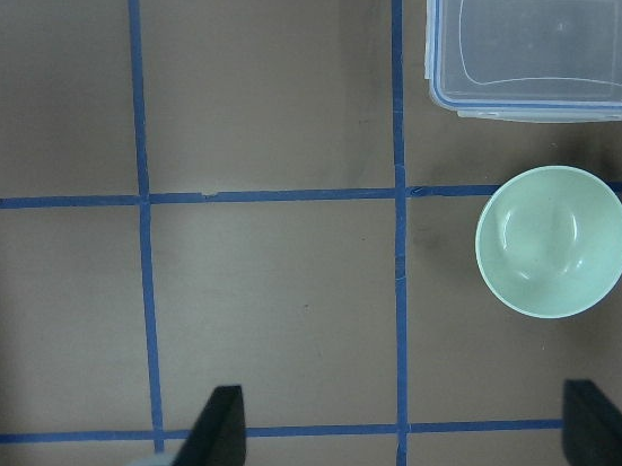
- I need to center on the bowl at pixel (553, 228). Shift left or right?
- right
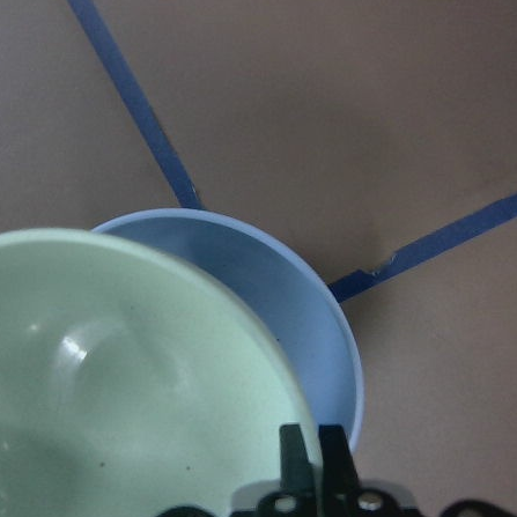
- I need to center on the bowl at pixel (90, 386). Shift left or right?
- left
